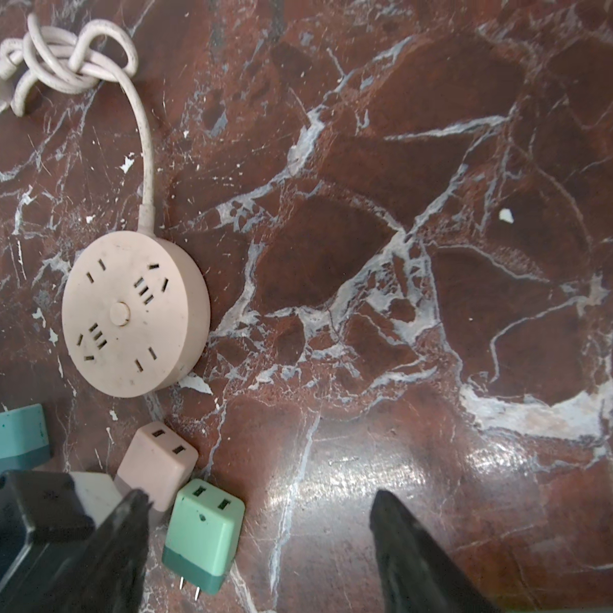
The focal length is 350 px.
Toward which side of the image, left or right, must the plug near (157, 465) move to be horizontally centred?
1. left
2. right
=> 2.
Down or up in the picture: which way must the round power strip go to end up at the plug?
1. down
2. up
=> 1.
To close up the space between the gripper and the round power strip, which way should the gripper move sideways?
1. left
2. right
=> 1.
